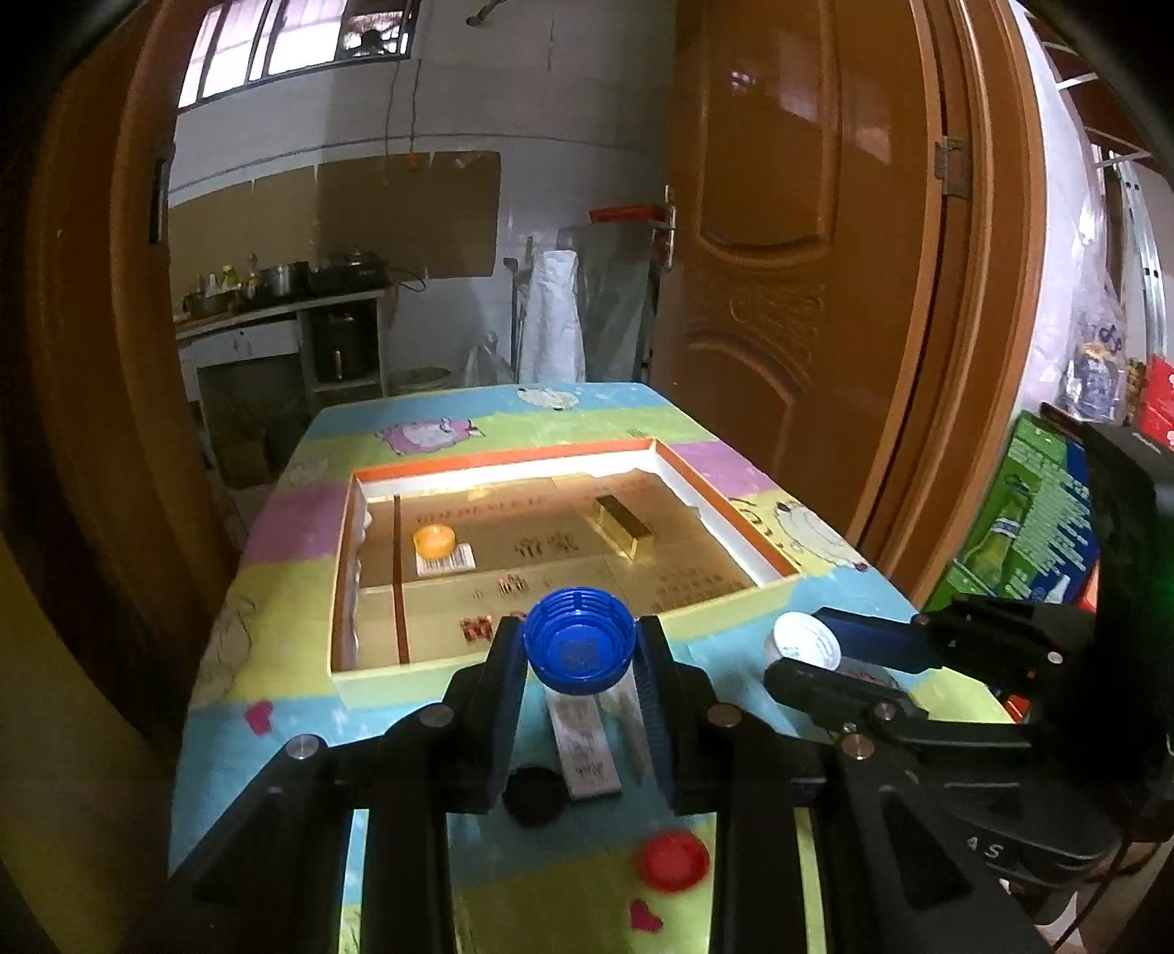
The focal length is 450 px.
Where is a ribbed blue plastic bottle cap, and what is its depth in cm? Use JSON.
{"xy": [580, 634], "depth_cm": 12.1}
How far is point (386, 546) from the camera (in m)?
0.32
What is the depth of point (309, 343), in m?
1.43
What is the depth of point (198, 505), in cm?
24.6
